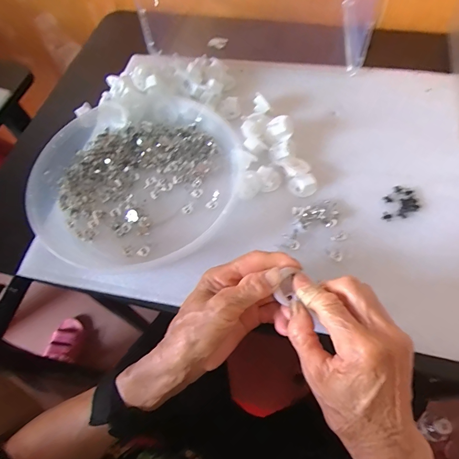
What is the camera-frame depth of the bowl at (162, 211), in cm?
38.9
